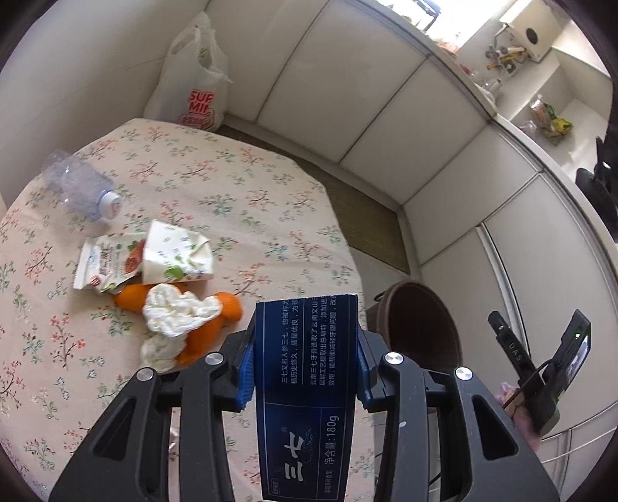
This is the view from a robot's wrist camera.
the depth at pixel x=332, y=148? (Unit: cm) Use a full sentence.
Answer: Along the camera's viewing axis, pixel x=332, y=148 is 93.5 centimeters out.
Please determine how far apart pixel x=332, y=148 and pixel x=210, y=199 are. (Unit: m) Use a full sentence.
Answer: The Euclidean distance from pixel x=332, y=148 to pixel x=210, y=199 measures 0.754 meters.
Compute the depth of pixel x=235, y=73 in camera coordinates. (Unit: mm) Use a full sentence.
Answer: The z-distance from the camera to pixel x=235, y=73 is 675 millimeters.
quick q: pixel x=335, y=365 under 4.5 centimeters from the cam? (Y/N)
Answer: N
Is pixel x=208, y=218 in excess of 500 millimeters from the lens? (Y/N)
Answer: N
